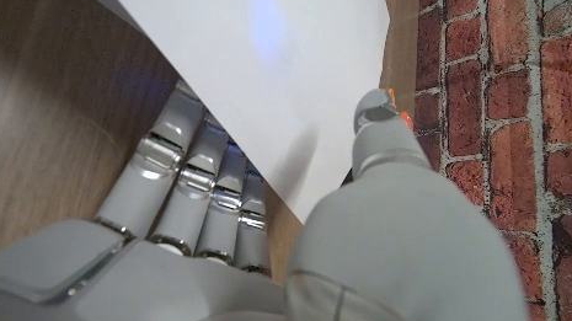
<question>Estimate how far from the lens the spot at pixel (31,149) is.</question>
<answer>4.4 in.</answer>
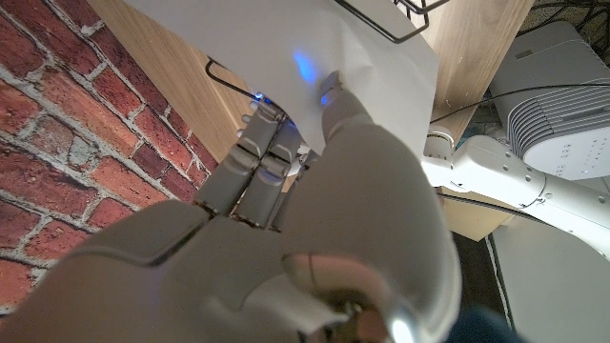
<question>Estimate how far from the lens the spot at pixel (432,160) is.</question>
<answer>12.9 in.</answer>
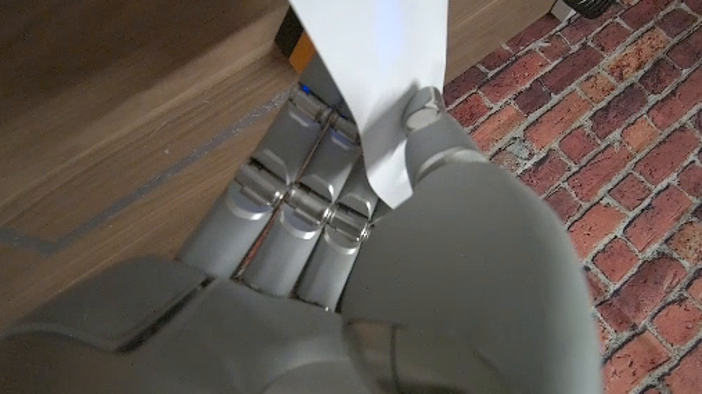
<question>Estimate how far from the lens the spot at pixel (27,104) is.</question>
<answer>10.2 in.</answer>
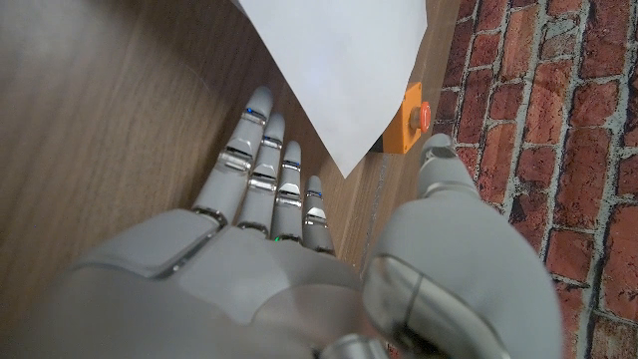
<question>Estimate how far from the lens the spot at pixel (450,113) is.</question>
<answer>24.0 in.</answer>
